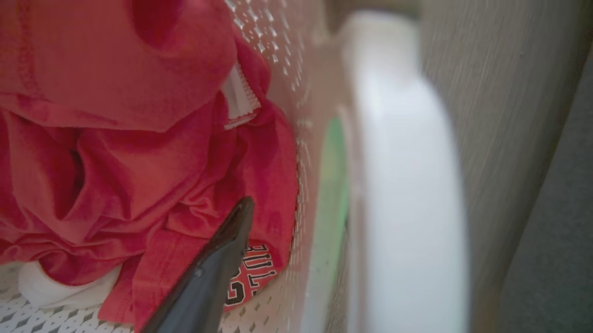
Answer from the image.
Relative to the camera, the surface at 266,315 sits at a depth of 0.157 metres.
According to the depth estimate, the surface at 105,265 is 0.151 metres from the camera.
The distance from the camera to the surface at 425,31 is 0.159 metres.
